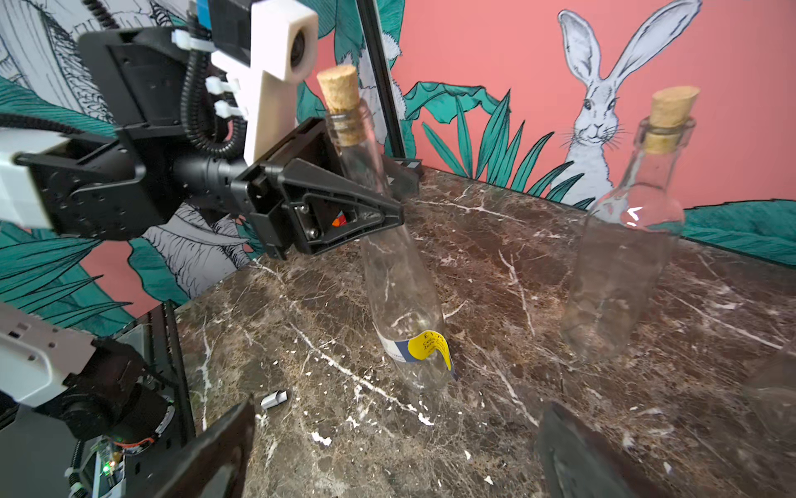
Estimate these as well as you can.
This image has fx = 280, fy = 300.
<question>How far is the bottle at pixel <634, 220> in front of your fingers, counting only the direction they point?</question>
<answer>147 millimeters</answer>
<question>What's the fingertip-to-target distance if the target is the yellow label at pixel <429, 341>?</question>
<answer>180 millimeters</answer>
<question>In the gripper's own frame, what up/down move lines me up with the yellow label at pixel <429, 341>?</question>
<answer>down: 101 millimeters</answer>
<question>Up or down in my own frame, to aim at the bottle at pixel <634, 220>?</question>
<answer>up</answer>
